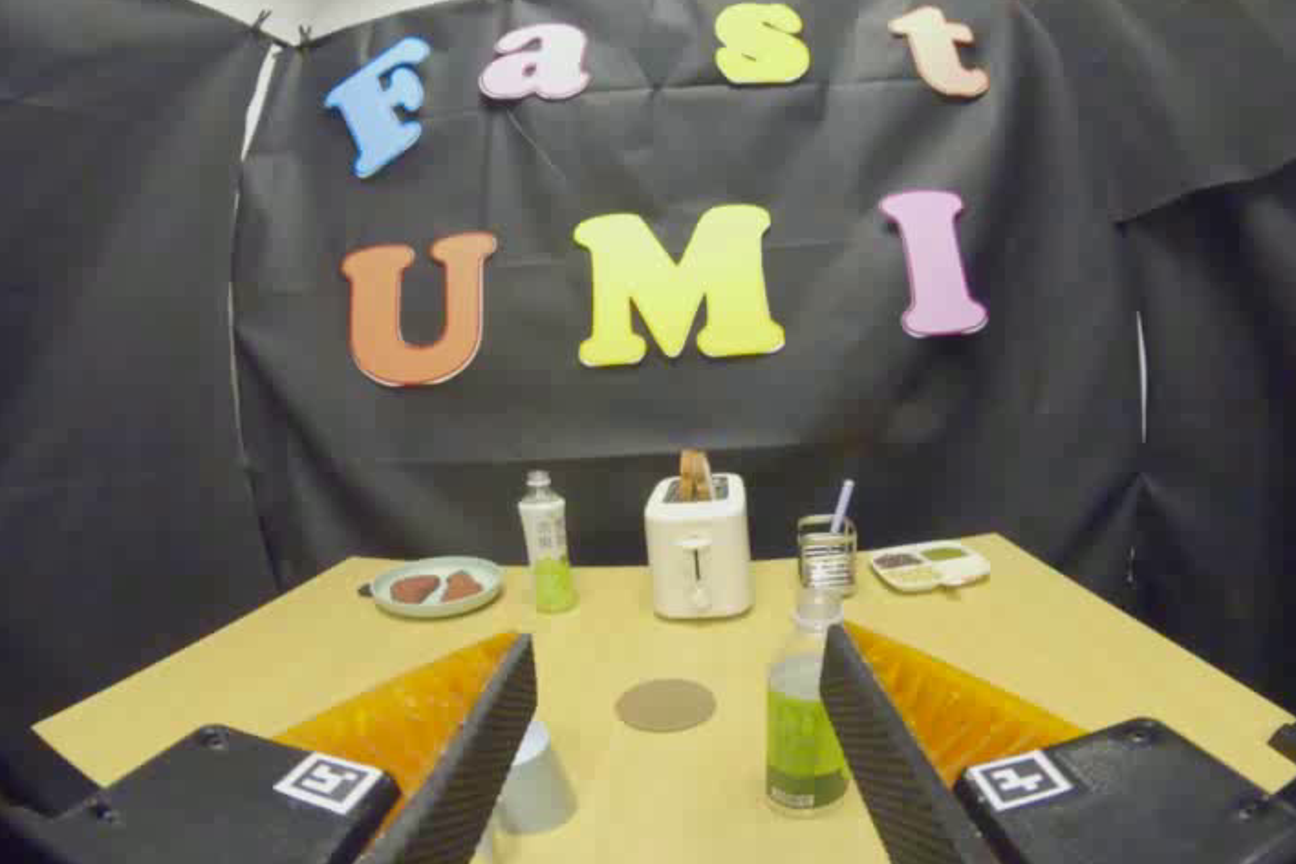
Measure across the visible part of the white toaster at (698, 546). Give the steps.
Physical span ≈ 11.8 cm
Endpoints: (648, 551), (747, 543)
Apparent span = √((747 - 648)² + (551 - 543)²) = 99 px
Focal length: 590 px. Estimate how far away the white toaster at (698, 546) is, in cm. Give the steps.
Distance = focal length · physical span / apparent span = 590 · 11.8 / 99 = 70.3 cm
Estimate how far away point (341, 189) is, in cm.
102.5
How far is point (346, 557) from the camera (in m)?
0.97
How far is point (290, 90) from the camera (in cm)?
103.3
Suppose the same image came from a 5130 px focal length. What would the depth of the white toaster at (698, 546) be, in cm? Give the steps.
Distance = focal length · physical span / apparent span = 5130 · 11.8 / 99 = 611.5 cm
